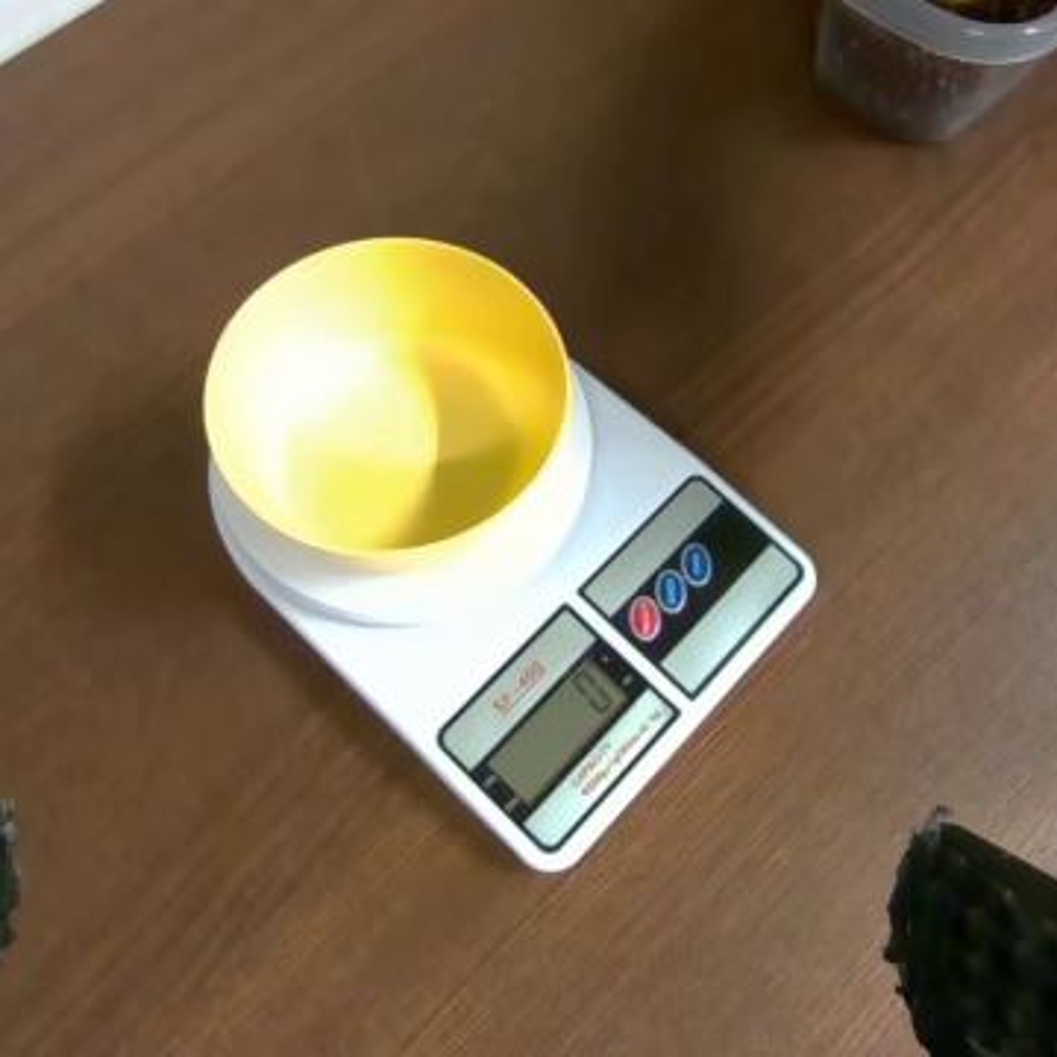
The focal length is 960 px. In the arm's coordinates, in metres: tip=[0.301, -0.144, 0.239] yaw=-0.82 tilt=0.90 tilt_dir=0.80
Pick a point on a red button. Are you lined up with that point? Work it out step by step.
Red button: at (647, 618)
Where the gripper would land if lowered vertically: (507, 946)
Gap right in the picture: about 0.052 m
Gap up in the picture: about 0.109 m
Picture right, in the arm's axes = (cos(yaw), sin(yaw)) = (cos(-0.82), sin(-0.82)) = (0.682, -0.731)
Picture up, in the arm's axes = (-sin(yaw), cos(yaw)) = (0.731, 0.682)
Move = gap right * picture right + gap up * picture up = 0.052 * (0.682, -0.731) + 0.109 * (0.731, 0.682) = (0.115, 0.036) m
Goal = tip + move = (0.301, -0.144) + (0.115, 0.036) = (0.416, -0.108) m
Length of the move = sqrt(0.115^2 + 0.036^2) = 0.121 m
Lined up (within 0.02 m)? 0.121 >= 0.02, so no
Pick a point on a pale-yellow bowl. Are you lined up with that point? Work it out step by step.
Pale-yellow bowl: at (391, 365)
Where the gripper would land if lowered vertically: (507, 946)
Gap right in the picture: about -0.040 m
Gap up in the picture: about 0.200 m
Picture right, in the arm's axes = (cos(yaw), sin(yaw)) = (cos(-0.82), sin(-0.82)) = (0.682, -0.731)
Picture up, in the arm's axes = (-sin(yaw), cos(yaw)) = (0.731, 0.682)
Move = gap right * picture right + gap up * picture up = -0.040 * (0.682, -0.731) + 0.200 * (0.731, 0.682) = (0.119, 0.166) m
Goal = tip + move = (0.301, -0.144) + (0.119, 0.166) = (0.420, 0.022) m
Length of the move = sqrt(0.119^2 + 0.166^2) = 0.204 m
Lined up (within 0.02 m)? 0.204 >= 0.02, so no
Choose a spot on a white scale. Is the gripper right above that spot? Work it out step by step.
White scale: at (547, 691)
Where the gripper would land if lowered vertically: (507, 946)
Gap right in the picture: about 0.015 m
Gap up in the picture: about 0.082 m
Picture right, in the arm's axes = (cos(yaw), sin(yaw)) = (cos(-0.82), sin(-0.82)) = (0.682, -0.731)
Picture up, in the arm's axes = (-sin(yaw), cos(yaw)) = (0.731, 0.682)
Move = gap right * picture right + gap up * picture up = 0.015 * (0.682, -0.731) + 0.082 * (0.731, 0.682) = (0.070, 0.045) m
Goal = tip + move = (0.301, -0.144) + (0.070, 0.045) = (0.371, -0.099) m
Length of the move = sqrt(0.070^2 + 0.045^2) = 0.083 m
Lined up (within 0.02 m)? 0.083 >= 0.02, so no
